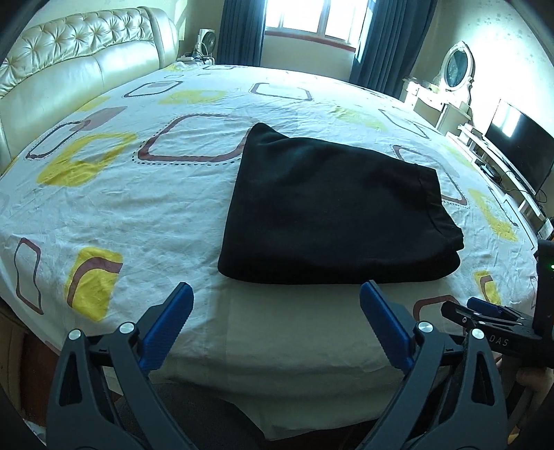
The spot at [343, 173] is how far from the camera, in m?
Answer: That's 0.265 m.
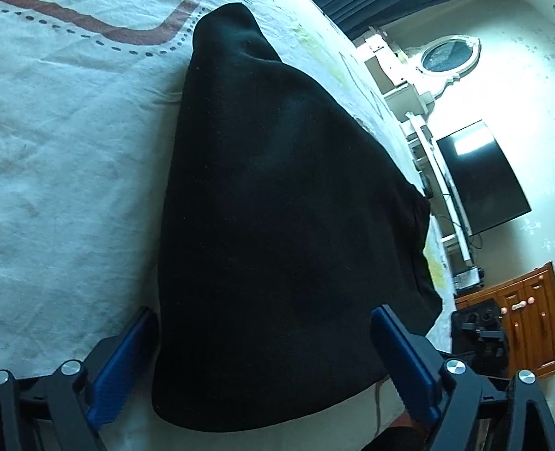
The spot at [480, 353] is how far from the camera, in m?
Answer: That's 0.266 m.
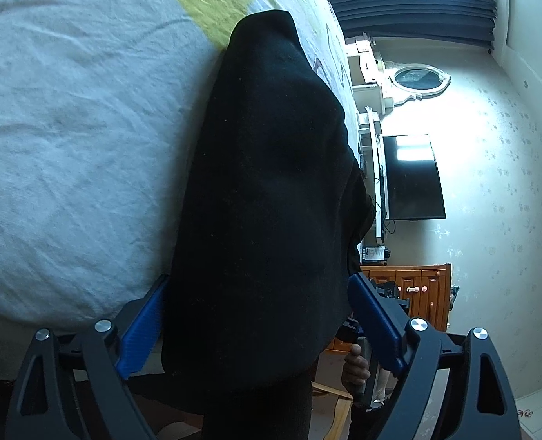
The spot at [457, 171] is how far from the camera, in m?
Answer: That's 1.918 m.
